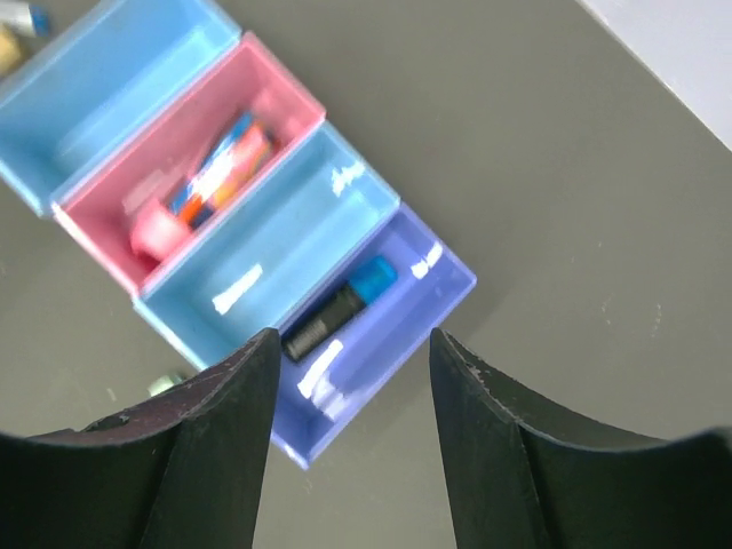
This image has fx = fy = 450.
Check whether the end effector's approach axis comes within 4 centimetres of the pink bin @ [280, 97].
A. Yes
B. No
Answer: B
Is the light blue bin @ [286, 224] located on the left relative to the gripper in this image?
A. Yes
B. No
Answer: A
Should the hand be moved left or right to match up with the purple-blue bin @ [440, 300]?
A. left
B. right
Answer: B
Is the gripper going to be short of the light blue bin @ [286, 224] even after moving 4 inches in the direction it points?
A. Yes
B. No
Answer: A
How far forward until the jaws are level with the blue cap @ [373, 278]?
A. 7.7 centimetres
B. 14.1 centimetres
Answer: B
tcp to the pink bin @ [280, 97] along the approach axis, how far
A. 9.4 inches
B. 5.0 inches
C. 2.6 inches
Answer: A
